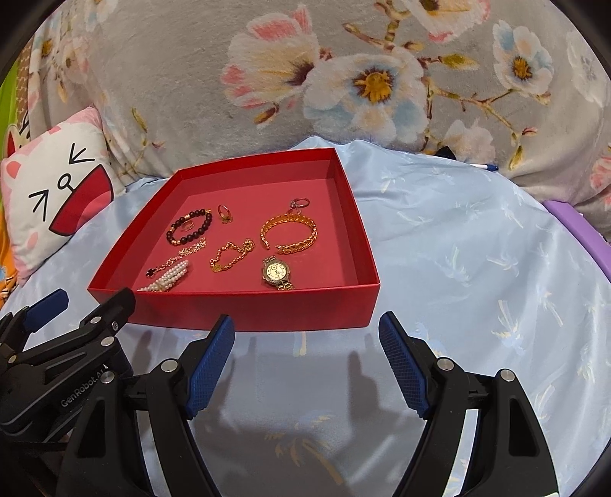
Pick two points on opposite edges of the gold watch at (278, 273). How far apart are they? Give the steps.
Physical span ≈ 2.3 cm
Opposite edges: (262, 277), (289, 271)
Span in the image = √((289 - 262)² + (277 - 271)²) = 28 px
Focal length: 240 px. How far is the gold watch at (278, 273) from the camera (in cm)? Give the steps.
Depth = focal length · physical span / span in the image = 240 · 2.3 / 28 = 19.7 cm
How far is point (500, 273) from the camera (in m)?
0.187
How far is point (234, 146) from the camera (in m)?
0.424
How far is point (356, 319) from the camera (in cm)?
15.5
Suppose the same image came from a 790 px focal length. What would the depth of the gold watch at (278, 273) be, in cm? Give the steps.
Depth = focal length · physical span / span in the image = 790 · 2.3 / 28 = 64.9 cm
